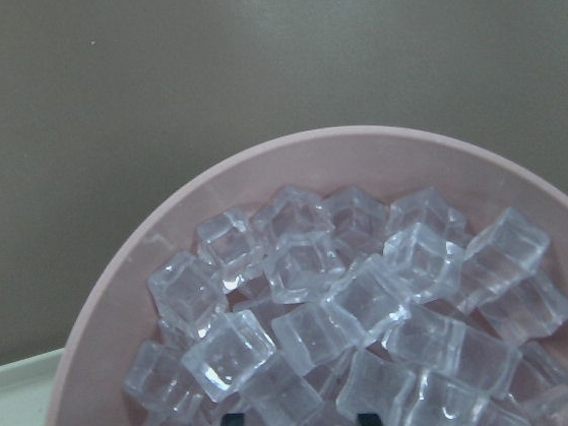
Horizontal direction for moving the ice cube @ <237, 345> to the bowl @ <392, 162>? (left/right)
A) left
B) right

B

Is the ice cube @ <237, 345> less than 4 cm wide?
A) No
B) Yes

B

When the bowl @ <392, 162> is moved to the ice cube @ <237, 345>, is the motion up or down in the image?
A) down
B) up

A

